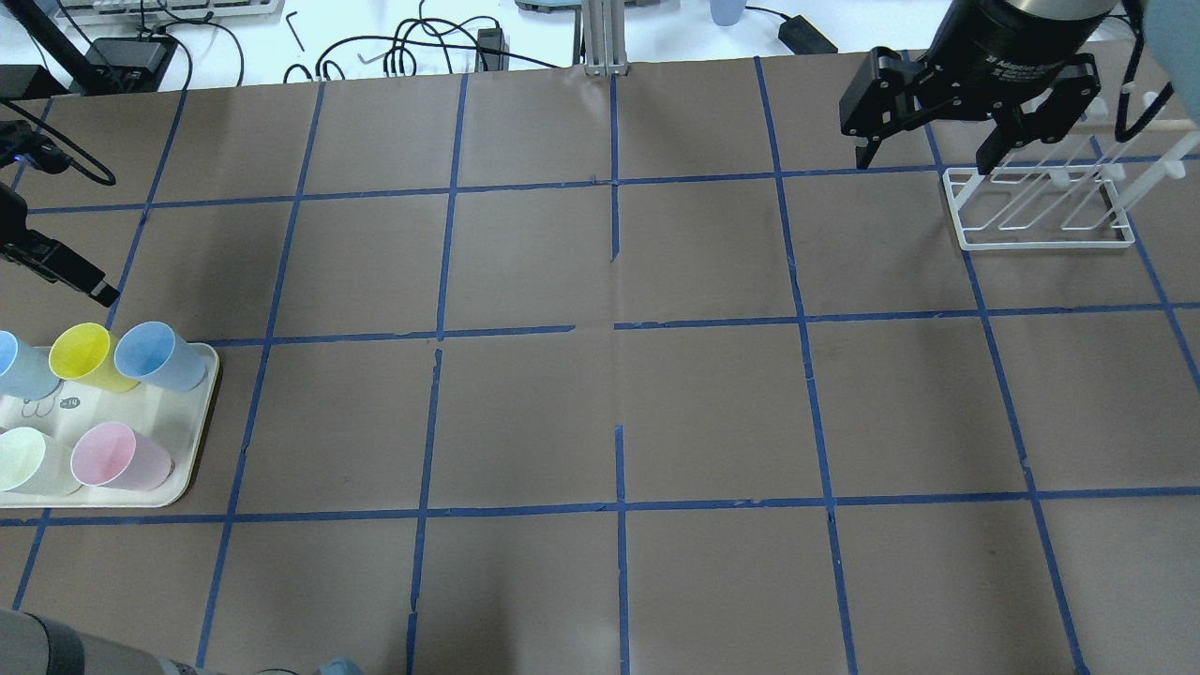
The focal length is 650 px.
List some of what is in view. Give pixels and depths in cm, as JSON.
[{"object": "pale green plastic cup", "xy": [31, 460], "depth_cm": 80.0}, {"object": "black power adapter", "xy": [796, 34], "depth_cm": 116.4}, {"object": "cream plastic tray", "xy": [94, 496], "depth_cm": 82.1}, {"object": "blue cup on desk", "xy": [724, 12], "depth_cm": 118.3}]
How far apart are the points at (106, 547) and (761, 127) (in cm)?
104.9
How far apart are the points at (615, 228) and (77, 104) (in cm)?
96.0
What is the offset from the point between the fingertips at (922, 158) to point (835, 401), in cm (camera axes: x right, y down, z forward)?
4.5, 22.1, 31.7
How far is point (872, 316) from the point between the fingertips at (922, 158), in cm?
38.9
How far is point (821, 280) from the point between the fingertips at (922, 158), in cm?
39.7
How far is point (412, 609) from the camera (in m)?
0.748
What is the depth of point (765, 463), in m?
0.798
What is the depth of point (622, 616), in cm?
73.4
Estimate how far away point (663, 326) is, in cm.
87.7
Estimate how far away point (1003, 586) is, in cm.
72.9
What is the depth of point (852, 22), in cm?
120.1
